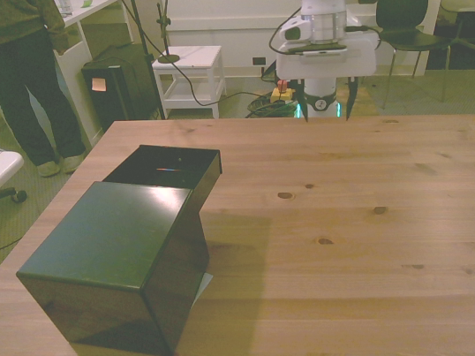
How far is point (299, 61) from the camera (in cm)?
68.9
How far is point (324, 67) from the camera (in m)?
0.685
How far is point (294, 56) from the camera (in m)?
0.689
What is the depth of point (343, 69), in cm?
67.9
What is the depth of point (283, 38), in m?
0.662
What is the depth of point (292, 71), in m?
0.700
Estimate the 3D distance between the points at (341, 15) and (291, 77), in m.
0.151
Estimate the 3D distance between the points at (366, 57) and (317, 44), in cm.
9.8
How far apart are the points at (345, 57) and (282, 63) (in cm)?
12.3
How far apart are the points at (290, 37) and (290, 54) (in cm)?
3.9
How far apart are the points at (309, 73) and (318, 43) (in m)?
0.064
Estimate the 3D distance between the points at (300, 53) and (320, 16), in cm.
8.6
